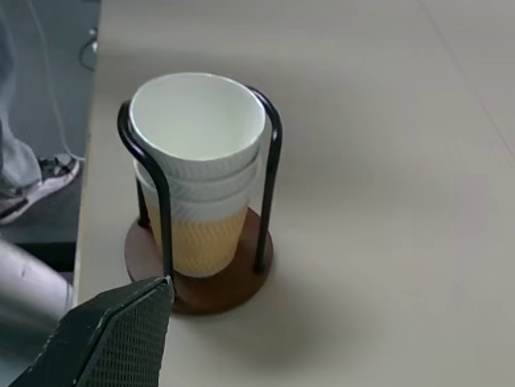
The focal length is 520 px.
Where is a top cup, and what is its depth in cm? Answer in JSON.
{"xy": [198, 122], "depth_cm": 28.8}
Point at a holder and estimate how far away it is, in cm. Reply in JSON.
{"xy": [198, 296], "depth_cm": 34.6}
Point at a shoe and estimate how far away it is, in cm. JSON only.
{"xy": [8, 205], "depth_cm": 121.4}
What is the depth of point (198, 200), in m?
0.28
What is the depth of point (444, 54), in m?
0.60
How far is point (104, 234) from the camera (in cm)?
37.2
